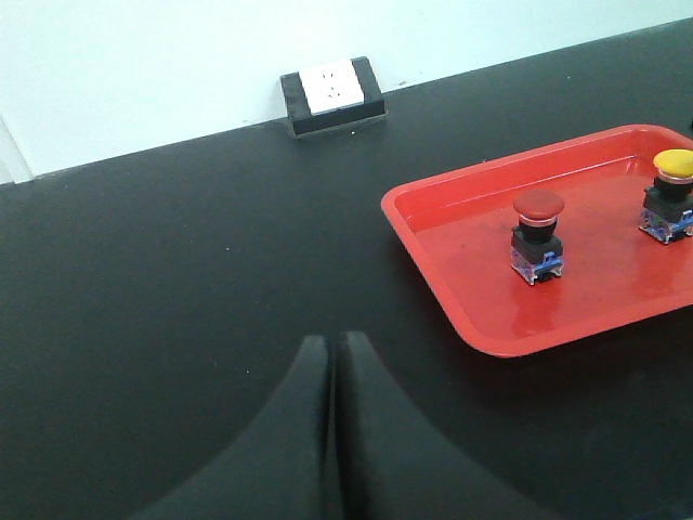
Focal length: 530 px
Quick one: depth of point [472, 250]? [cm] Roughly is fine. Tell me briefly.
The estimated depth of point [472, 250] from the camera is 52 cm.
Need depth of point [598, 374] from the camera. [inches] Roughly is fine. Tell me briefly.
The camera sees point [598, 374] at a depth of 15 in.
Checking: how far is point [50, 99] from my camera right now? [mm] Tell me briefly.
From the viewpoint of this photo, point [50, 99] is 804 mm away.
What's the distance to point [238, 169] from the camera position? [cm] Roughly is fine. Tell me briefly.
The camera sees point [238, 169] at a depth of 76 cm.
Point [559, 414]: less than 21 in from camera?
yes
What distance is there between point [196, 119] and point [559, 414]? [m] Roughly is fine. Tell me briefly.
In the real scene, point [196, 119] and point [559, 414] are separated by 0.70 m, point to point.
